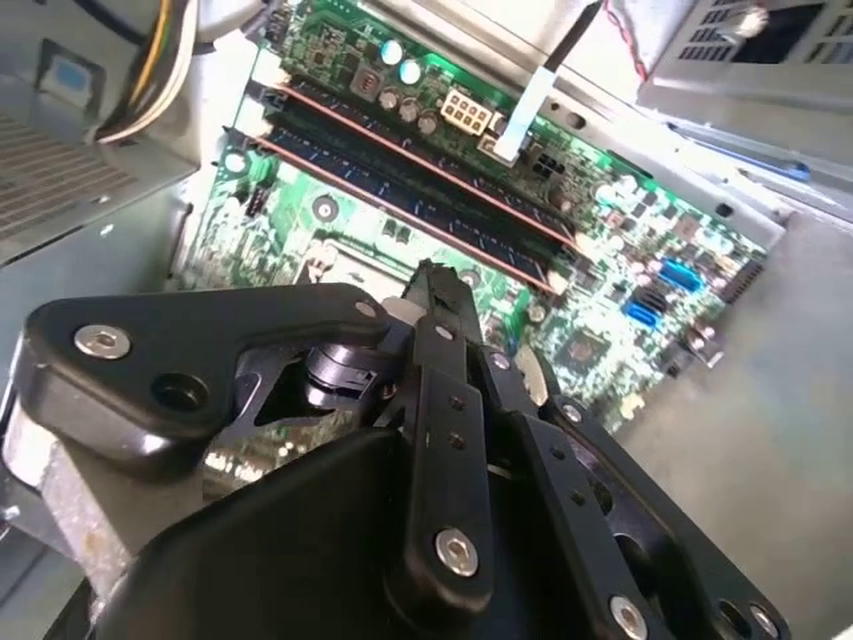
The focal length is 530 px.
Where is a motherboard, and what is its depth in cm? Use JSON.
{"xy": [360, 172], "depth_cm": 21.7}
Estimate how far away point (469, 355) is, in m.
0.124
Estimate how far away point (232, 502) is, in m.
0.063
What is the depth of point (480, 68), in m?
0.222
